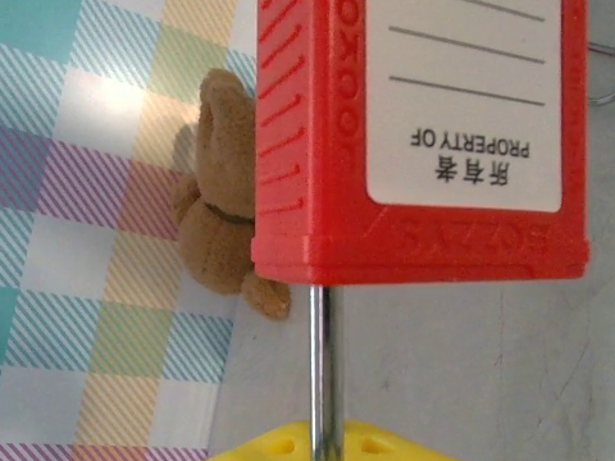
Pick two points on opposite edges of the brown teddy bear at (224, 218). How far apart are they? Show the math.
True size ≈ 21.9 cm
Opposite edges: (200, 87), (238, 293)
Size in the image = √((238 - 200)² + (293 - 87)²) = 209 px
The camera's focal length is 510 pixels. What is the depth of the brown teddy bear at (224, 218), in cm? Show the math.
Depth = focal length · true size / size in the image = 510 · 21.9 / 209 = 53.4 cm
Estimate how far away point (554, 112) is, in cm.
6.3
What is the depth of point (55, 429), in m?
0.586
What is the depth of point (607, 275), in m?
0.225
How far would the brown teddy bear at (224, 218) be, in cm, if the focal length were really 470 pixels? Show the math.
Depth = focal length · true size / size in the image = 470 · 21.9 / 209 = 49.2 cm
